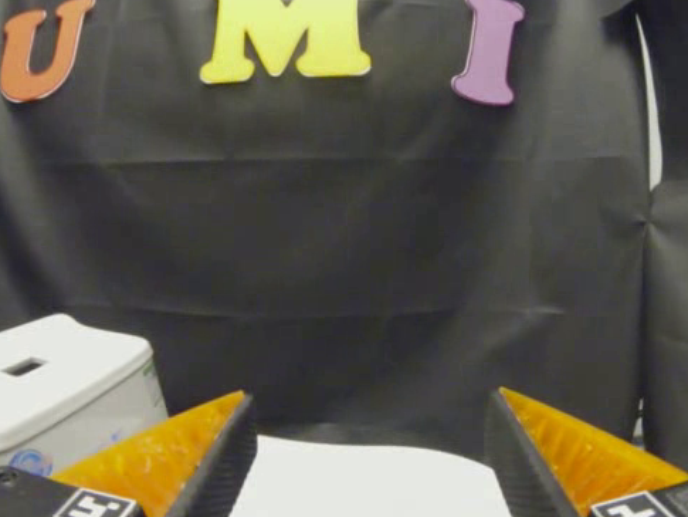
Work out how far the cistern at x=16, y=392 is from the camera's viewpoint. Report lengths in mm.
I'd estimate 362 mm.

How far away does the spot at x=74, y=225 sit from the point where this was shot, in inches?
The camera is 40.6 in from the spot at x=74, y=225.

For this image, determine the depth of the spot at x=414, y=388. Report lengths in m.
The spot at x=414, y=388 sits about 1.101 m away.

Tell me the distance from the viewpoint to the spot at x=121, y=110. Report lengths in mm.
Somewhere near 957 mm.

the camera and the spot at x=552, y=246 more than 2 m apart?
No

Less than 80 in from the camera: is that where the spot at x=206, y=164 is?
Yes

